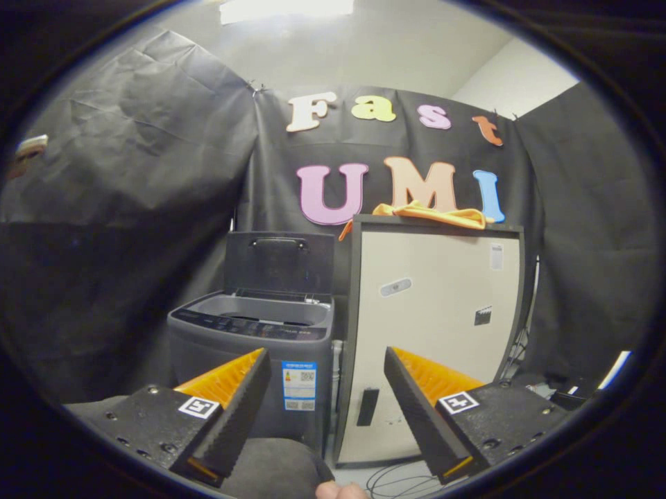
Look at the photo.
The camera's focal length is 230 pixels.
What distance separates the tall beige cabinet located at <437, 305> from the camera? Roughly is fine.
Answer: 363 mm
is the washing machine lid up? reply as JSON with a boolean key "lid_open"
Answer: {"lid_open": true}
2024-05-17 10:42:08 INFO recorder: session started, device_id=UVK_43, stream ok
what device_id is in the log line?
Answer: UVK_43
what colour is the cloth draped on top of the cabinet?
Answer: orange
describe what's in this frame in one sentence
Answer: A fisheye view past two gripper jaws shows a dark top-loading washing machine beside a beige cabinet with a cloth on top, with colourful letters spelling "Fast UMI" on the black sheeting behind.
